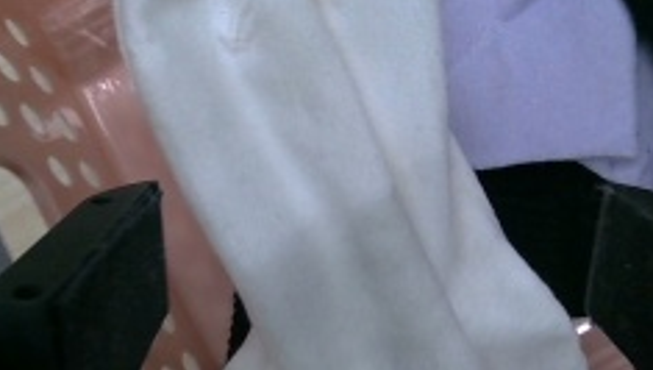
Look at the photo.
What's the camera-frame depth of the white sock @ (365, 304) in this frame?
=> 133 mm.
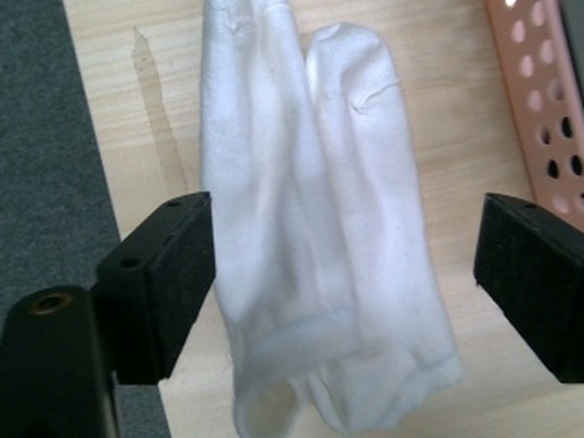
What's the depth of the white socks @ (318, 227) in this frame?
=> 175 mm.
